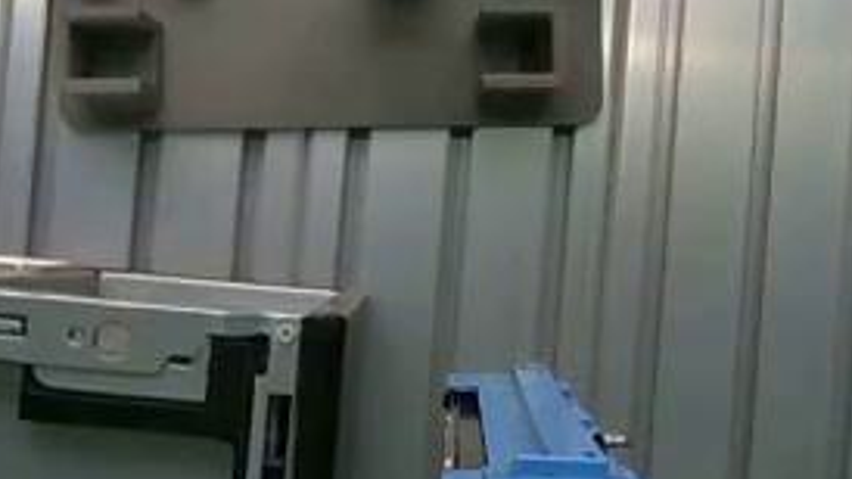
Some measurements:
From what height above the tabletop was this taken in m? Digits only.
0.480

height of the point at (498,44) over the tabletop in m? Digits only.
0.024

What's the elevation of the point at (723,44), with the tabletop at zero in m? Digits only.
0.000

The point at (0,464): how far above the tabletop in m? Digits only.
0.159

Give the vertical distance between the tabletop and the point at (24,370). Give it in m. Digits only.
0.171

